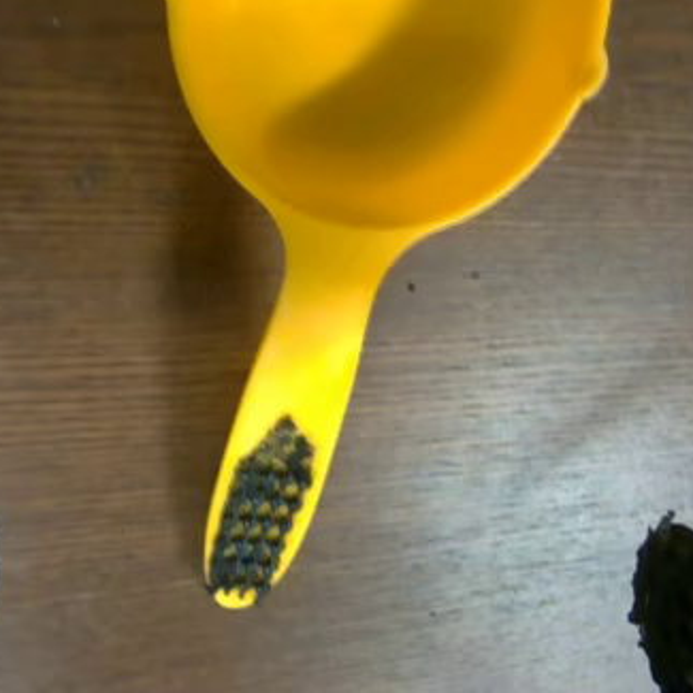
> what vertical direction in the picture gets the gripper closer to the yellow scoop at (391, 54), down or up?
up
> In the frame, is the yellow scoop at (391, 54) right or left of the jaws?
right
